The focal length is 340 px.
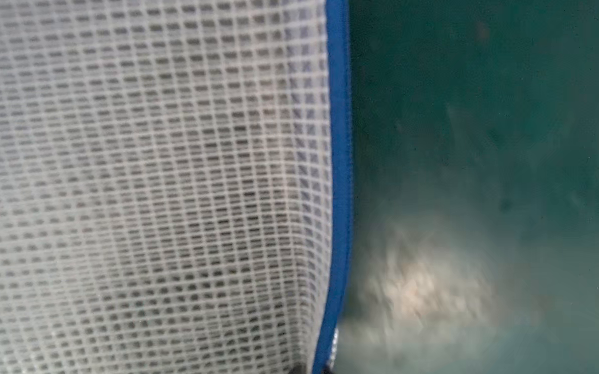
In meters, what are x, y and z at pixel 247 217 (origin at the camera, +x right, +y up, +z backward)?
(-0.012, -0.007, -0.083)

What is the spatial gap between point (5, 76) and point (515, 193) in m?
0.113

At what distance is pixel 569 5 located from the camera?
6.8cm

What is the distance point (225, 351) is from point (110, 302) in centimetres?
3.1

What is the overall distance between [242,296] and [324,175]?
0.038m

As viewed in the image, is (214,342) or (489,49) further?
(214,342)

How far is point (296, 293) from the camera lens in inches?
3.52

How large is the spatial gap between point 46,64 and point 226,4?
0.122ft

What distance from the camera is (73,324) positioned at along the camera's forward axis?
88mm

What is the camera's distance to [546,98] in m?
0.073

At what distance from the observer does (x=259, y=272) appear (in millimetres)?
87

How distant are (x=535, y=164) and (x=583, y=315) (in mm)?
48

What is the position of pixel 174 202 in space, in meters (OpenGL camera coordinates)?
(-0.029, -0.004, -0.081)

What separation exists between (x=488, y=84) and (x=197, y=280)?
81 mm

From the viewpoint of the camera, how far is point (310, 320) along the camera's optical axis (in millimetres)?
91

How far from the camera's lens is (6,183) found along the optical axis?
7.6 cm

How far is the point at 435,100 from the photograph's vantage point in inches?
2.89

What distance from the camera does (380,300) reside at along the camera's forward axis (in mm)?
87

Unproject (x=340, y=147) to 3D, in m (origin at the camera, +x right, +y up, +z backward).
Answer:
(0.009, 0.008, -0.073)
